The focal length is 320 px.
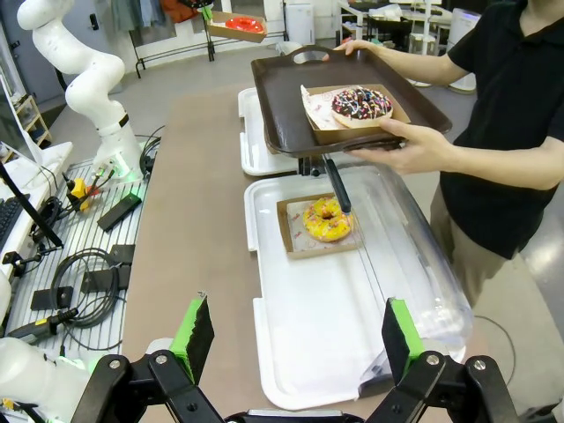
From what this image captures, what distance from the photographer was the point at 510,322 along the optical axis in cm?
124.3

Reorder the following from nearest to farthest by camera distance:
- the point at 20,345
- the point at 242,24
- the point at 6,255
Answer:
1. the point at 20,345
2. the point at 242,24
3. the point at 6,255

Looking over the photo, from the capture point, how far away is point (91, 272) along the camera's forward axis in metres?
0.744

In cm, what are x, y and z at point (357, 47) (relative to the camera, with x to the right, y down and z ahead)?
(17.3, -40.0, 65.5)

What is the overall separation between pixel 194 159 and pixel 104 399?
780 millimetres

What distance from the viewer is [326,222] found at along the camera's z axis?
581mm

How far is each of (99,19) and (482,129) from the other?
387.1cm

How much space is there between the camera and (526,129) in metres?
0.417

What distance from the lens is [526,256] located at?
4.845 ft

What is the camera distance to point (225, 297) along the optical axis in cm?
53.1

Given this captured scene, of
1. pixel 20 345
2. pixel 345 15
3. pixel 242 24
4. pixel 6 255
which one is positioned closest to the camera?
pixel 20 345

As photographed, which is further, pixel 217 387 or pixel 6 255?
pixel 6 255

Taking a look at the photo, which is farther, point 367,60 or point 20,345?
point 367,60

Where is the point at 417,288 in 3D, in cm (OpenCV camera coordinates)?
(22.8, 11.7, 50.2)

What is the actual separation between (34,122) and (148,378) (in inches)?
146.44

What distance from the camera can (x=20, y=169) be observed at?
1.047 meters

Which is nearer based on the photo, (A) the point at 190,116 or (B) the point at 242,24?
(B) the point at 242,24

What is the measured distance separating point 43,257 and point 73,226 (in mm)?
146

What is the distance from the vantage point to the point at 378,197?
0.643 metres

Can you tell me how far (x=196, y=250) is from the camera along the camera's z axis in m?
0.603

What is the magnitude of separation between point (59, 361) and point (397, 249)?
2.254ft

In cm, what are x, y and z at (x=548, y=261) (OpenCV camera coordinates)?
(159.0, 24.9, 142.8)

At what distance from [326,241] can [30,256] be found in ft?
3.086
